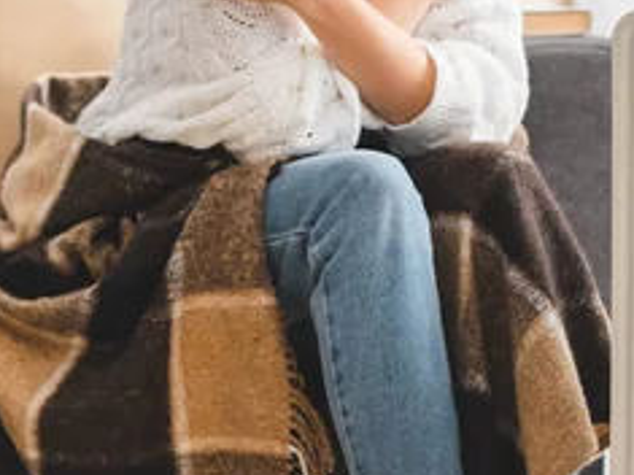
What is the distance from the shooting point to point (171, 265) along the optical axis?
5.74ft

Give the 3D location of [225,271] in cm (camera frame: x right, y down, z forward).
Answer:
(-7, 3, 171)

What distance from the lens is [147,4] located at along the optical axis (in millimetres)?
1907

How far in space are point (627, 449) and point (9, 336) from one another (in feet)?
2.20

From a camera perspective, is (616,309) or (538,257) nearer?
(616,309)

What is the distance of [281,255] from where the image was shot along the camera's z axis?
1.71 metres

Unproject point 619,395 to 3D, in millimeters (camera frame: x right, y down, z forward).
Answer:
(193, 101, 1340)

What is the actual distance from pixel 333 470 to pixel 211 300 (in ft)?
0.59

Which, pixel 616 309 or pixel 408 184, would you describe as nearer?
pixel 616 309

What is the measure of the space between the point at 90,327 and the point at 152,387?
0.28 feet

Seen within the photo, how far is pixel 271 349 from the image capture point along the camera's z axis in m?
1.70

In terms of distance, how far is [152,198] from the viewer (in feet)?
6.08

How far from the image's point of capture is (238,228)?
67.7 inches

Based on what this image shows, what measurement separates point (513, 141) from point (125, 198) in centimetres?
37

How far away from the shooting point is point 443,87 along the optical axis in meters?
1.81

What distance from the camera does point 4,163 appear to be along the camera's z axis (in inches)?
95.0

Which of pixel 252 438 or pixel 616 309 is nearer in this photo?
pixel 616 309

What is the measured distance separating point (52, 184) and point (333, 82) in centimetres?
28

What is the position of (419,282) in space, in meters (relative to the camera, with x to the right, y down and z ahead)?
(0.08, 0.03, 1.64)

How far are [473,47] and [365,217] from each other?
12.3 inches

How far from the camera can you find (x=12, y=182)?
199 cm
